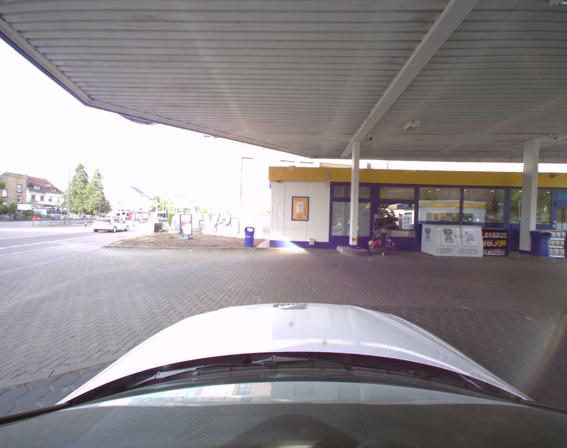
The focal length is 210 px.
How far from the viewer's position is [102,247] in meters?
11.2

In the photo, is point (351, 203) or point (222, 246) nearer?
point (351, 203)

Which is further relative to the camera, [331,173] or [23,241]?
[23,241]

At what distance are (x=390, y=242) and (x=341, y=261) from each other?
8.04 ft

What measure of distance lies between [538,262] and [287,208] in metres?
9.30

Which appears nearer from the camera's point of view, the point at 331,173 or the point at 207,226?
the point at 331,173

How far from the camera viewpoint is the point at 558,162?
10424 mm

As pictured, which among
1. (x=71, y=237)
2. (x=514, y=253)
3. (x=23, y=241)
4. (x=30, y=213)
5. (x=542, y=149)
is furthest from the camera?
(x=30, y=213)

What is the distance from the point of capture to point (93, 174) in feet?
210

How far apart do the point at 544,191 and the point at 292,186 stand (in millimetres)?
11856

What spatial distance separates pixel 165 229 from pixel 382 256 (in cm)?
2148

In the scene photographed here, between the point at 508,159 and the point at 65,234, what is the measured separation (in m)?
31.7

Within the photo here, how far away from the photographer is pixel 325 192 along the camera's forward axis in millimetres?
9318

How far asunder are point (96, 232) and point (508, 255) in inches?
1211

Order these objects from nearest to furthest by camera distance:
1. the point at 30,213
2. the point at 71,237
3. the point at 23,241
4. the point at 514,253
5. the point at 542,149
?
the point at 514,253 → the point at 542,149 → the point at 23,241 → the point at 71,237 → the point at 30,213

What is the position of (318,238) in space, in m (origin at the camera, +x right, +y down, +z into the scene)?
(1.38, 0.68, 9.35)

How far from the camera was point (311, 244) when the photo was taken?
30.7ft

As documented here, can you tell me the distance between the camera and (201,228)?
61.8ft

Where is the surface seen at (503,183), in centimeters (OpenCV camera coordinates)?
(912, -162, 897)

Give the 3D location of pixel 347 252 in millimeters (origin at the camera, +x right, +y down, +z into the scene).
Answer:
(2258, 1099, 7952)

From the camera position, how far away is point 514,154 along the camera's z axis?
10.1m

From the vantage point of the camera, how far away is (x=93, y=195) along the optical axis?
62.9 m

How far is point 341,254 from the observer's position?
805cm
